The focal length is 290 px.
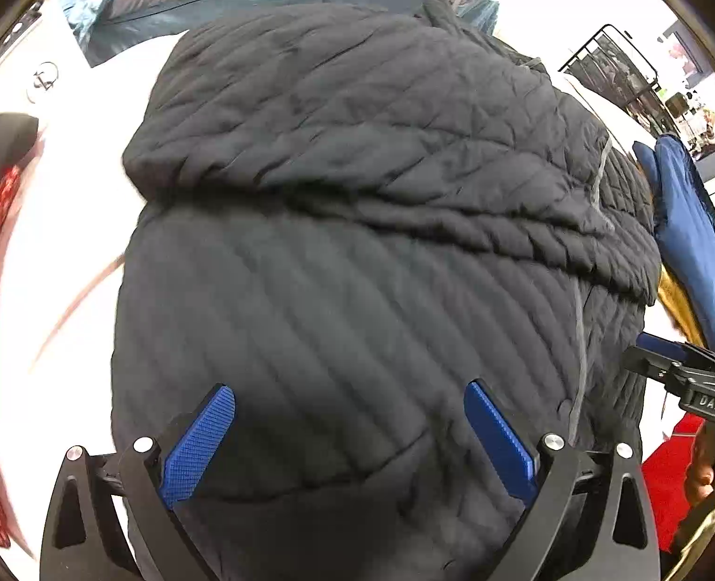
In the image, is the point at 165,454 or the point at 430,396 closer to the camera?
the point at 165,454

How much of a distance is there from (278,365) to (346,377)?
0.108ft

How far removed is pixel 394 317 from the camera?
140mm

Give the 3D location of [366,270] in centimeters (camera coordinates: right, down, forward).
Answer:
(0.4, -1.0, 14.4)

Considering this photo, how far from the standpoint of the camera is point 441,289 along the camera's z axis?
0.145 meters

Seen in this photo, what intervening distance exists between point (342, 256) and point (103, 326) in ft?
0.566

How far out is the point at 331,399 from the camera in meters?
0.127

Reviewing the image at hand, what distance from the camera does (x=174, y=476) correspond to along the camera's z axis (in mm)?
57

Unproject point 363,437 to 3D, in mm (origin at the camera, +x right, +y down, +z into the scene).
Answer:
(3, 69, 124)

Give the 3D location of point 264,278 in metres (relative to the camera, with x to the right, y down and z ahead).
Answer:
(-0.047, -0.006, 0.141)

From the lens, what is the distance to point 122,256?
150 millimetres

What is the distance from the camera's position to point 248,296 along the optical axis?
0.451ft

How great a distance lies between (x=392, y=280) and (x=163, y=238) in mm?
142

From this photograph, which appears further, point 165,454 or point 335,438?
point 335,438

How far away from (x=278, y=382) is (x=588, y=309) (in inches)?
8.71

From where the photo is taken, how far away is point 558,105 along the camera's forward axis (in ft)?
0.577

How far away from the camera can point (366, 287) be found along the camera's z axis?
142 millimetres

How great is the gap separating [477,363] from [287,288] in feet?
0.346

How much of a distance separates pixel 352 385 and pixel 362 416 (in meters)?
0.016

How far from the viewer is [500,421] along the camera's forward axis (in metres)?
0.080
